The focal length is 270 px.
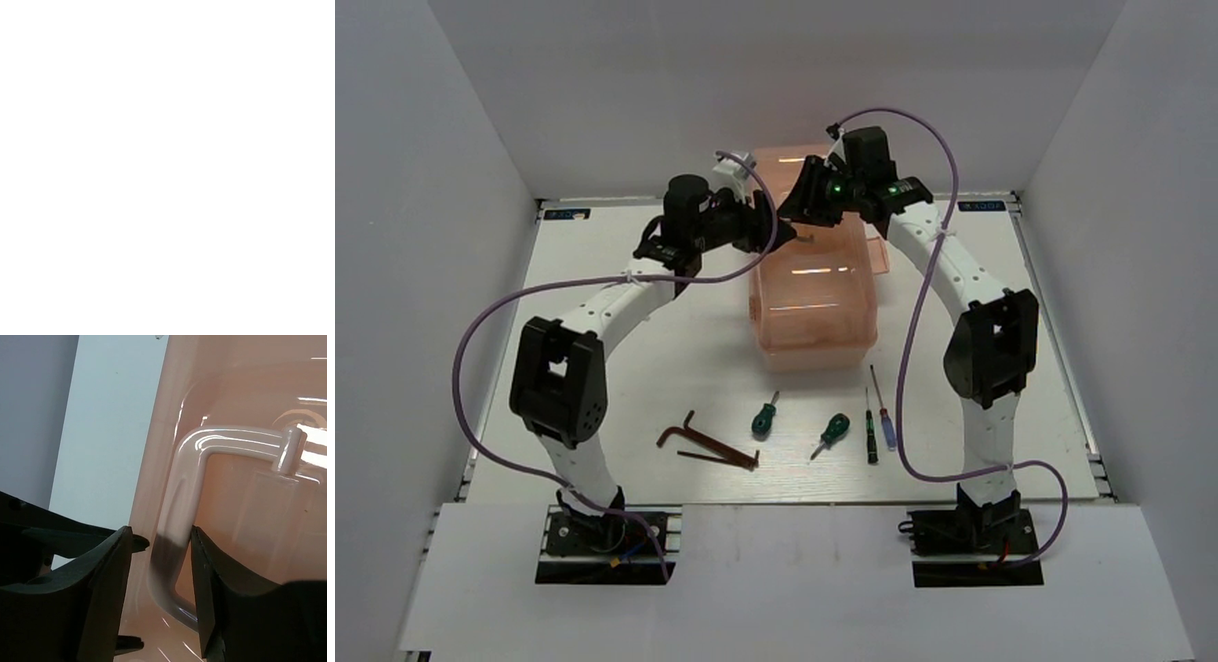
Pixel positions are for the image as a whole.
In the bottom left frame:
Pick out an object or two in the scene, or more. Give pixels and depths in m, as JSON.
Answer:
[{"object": "pale lid handle", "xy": [179, 499], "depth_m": 0.150}]

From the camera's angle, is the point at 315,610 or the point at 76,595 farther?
the point at 76,595

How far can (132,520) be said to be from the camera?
0.500 metres

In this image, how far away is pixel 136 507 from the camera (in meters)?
0.494

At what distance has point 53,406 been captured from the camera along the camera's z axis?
2.199ft

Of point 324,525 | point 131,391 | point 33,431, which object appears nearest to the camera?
point 324,525

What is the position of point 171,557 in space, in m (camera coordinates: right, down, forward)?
(0.005, 0.035, 0.154)

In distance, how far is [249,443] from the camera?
13.4cm

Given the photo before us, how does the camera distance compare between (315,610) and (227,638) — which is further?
(227,638)

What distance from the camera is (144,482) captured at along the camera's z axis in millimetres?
478

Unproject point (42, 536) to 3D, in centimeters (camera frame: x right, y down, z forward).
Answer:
(-7.2, 2.2, 15.9)

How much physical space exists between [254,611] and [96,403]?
1.949ft

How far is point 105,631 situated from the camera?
91mm

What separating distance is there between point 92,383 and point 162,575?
1.770ft

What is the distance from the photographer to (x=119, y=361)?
0.521 metres

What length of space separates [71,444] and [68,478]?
8.2 centimetres

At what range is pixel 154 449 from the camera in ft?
1.514
